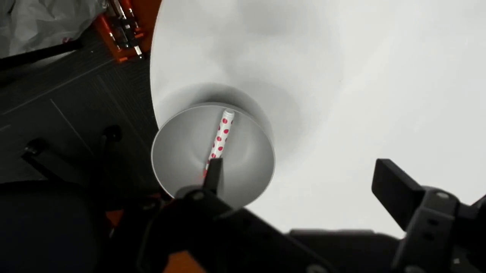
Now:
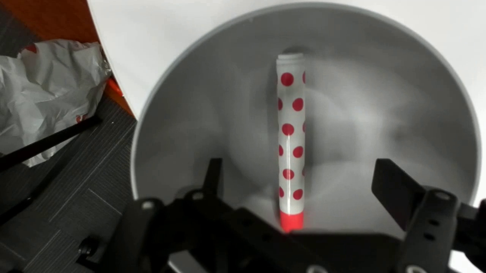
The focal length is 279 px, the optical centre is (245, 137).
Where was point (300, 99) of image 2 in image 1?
[227, 129]
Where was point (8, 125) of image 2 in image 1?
[2, 26]
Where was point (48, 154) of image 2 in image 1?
hidden
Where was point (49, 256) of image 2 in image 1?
out of view
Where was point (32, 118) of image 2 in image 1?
[28, 29]
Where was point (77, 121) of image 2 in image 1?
[63, 41]
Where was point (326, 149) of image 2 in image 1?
[233, 149]
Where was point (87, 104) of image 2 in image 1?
[77, 31]
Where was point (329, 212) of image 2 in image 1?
[225, 176]
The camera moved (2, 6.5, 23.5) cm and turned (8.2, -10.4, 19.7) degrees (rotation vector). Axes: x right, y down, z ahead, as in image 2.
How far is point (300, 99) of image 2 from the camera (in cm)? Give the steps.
In image 1: (227, 129)
Lens distortion: small
Without the rotation = (227, 129) rotated by (-8.2, 10.4, -19.7) degrees = (282, 166)
Parallax in y = 166 - 99 = 67 px
Pixels from centre = 166 - 137 = 29 px
Depth = (focal length * move down - pixels from centre * move ahead) / parallax = (279 * 6.5 - 29 * 23.5) / 67 = (1813.5 - 681.5) / 67 = 1132 / 67 = 16.9 cm
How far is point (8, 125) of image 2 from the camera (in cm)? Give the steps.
In image 1: (2, 26)
Lens distortion: small
Without the rotation = (2, 26) rotated by (-8.2, 10.4, -19.7) degrees = (71, 146)
Parallax in x = 71 - 8 = 63 px
Pixels from centre = 71 - 245 = -174 px
Depth = (focal length * move right - pixels from centre * move ahead) / parallax = (279 * 2 - (-174) * 23.5) / 63 = (558 - (-4089)) / 63 = 4647 / 63 = 73.8 cm
